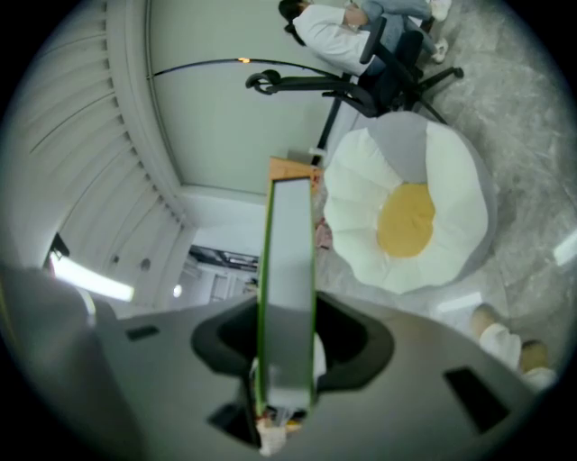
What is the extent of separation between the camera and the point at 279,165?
140.3cm

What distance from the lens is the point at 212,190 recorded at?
6.517 feet

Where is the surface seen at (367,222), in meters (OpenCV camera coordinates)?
(0.440, -0.019, 0.742)

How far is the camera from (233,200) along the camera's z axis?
1976mm

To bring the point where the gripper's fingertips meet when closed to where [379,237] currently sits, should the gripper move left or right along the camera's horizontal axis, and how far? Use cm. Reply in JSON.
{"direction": "right", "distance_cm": 49.1}

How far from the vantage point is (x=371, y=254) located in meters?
0.65

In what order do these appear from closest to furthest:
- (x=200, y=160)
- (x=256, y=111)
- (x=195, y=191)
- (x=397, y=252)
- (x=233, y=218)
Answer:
(x=397, y=252) → (x=256, y=111) → (x=200, y=160) → (x=195, y=191) → (x=233, y=218)

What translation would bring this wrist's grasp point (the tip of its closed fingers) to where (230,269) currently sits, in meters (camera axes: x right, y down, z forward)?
(-3.090, 2.122, 6.134)

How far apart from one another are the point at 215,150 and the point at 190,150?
0.39 metres

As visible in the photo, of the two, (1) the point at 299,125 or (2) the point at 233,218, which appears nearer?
(1) the point at 299,125

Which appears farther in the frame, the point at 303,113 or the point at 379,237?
the point at 303,113

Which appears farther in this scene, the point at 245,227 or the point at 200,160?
the point at 245,227

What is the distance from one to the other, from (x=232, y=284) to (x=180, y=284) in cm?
264.8

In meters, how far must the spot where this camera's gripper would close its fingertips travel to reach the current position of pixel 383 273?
0.68

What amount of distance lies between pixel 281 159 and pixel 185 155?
144.3cm

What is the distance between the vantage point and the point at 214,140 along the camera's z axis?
4.491 feet

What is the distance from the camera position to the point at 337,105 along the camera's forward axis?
3.379 feet

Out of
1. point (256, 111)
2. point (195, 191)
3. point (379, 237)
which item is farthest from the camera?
point (195, 191)

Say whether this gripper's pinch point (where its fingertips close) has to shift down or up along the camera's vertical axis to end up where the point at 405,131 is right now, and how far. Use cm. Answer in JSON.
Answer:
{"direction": "up", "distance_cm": 39.7}

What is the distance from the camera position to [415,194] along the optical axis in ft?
1.60

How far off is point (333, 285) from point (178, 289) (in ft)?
23.30

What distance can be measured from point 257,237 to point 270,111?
2293 millimetres

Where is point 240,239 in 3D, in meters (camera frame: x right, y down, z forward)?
(-1.207, 0.300, 3.007)

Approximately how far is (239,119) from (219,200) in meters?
1.23

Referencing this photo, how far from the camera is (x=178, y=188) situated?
6.164 ft

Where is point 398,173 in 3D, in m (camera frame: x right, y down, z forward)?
(0.498, -0.248, 0.518)

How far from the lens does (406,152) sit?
40.3 cm
